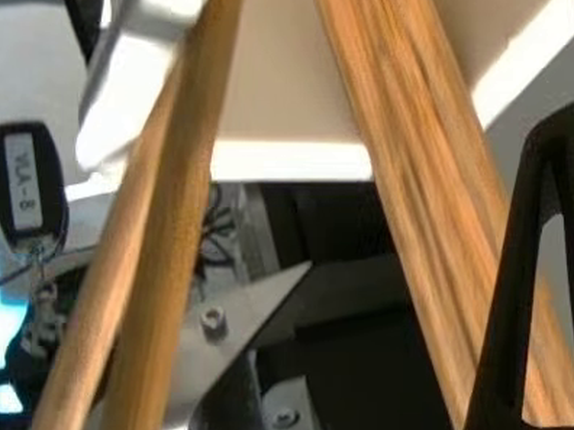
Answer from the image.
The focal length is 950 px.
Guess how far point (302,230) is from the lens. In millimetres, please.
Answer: ~465 millimetres
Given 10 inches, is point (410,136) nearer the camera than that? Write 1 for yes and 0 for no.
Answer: 1
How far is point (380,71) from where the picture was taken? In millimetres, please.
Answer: ~190 millimetres
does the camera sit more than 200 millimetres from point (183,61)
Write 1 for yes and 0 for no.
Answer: 0
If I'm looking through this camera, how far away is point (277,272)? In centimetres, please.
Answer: ~44.3 centimetres
